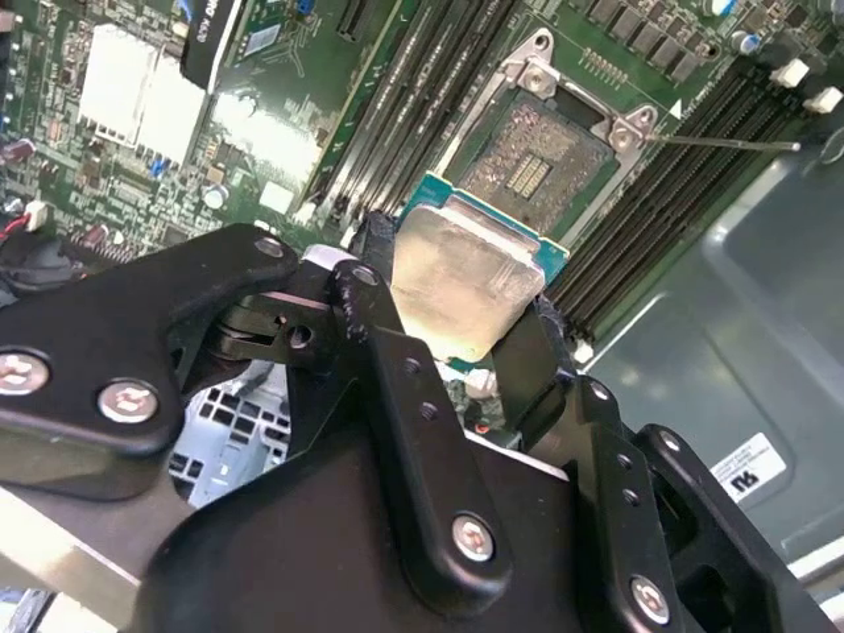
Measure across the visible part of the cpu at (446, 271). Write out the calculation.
True size ≈ 4.1 cm
Edges: (395, 242), (520, 314)
Apparent size = √((520 − 395)² + (314 − 242)²) = 144 px
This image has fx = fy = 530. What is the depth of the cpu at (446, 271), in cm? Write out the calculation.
Distance = focal length × true size ÷ apparent size = 530 × 4.1 ÷ 144 = 15.1 cm
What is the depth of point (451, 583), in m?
0.056
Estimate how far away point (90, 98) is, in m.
0.212
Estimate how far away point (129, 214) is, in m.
0.250
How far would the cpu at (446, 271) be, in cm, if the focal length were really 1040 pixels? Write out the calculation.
Distance = focal length × true size ÷ apparent size = 1040 × 4.1 ÷ 144 = 29.6 cm
